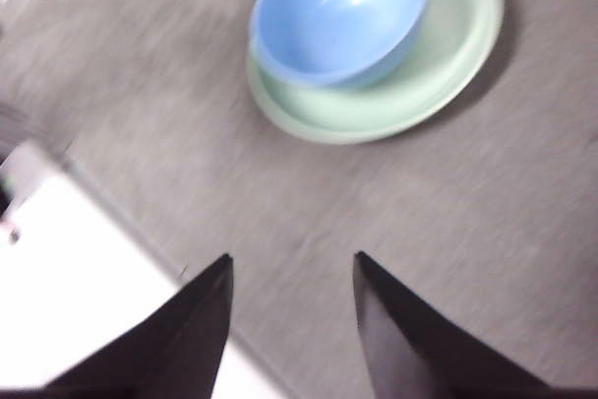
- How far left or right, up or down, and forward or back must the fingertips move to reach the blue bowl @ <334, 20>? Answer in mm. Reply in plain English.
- Measured from the fingertips in the gripper frame, the blue bowl @ <334, 20> lies 38 millimeters right, 46 millimeters up and 304 millimeters forward.
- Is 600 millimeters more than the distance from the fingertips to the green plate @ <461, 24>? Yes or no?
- yes
